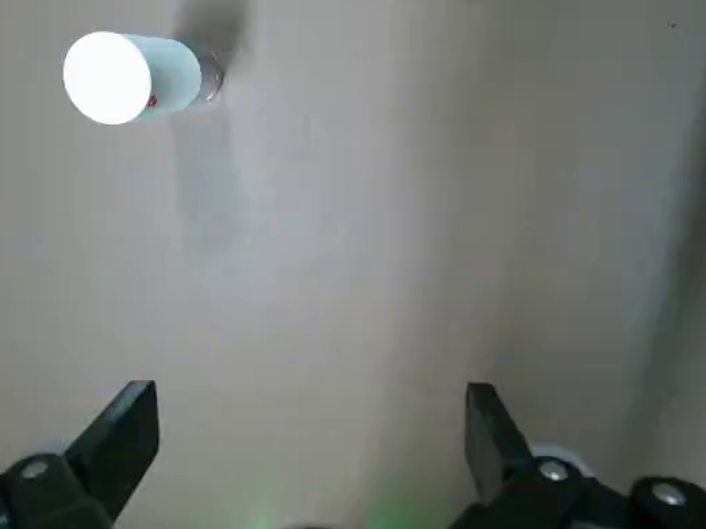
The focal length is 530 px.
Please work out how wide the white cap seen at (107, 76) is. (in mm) ~59 millimetres.
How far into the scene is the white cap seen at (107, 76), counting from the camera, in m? ~0.344 metres.
